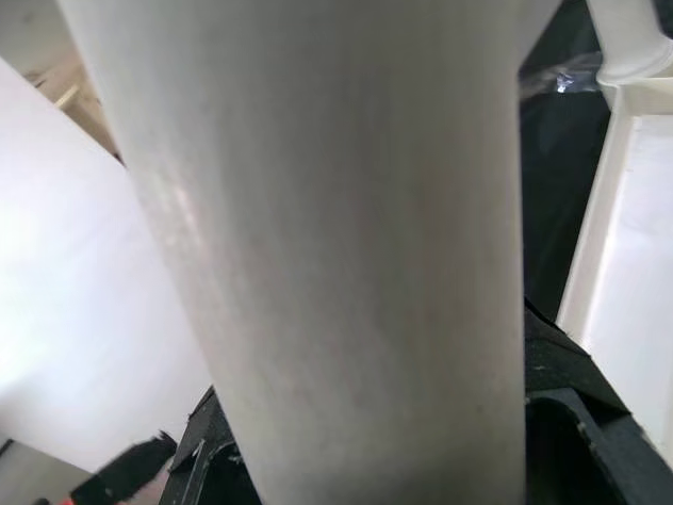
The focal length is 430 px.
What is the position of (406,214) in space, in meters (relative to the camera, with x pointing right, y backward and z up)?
(0.008, -0.052, 0.005)

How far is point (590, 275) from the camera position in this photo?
0.969 feet

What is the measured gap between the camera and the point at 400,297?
0.178 feet

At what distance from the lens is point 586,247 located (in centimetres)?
31.2

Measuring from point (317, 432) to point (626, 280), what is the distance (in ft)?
0.971

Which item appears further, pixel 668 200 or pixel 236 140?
pixel 668 200

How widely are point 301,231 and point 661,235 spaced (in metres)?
0.321

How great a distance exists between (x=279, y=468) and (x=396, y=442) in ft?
0.052

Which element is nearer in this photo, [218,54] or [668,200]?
[218,54]

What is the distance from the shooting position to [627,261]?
0.289m

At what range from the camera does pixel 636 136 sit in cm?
36.0

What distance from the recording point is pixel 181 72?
0.046 meters

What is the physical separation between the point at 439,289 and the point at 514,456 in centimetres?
2.6

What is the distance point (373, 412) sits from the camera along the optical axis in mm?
53

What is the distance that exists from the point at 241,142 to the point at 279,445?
3.8 centimetres

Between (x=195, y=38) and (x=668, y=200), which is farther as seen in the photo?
(x=668, y=200)

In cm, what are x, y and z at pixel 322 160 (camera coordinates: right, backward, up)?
(-0.2, -4.8, 1.0)

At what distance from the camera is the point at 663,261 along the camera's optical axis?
274 millimetres

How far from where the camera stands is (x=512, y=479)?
60 mm

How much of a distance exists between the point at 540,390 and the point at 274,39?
5.7 cm

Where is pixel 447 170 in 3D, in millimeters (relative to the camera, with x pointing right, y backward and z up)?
(13, -52, 10)
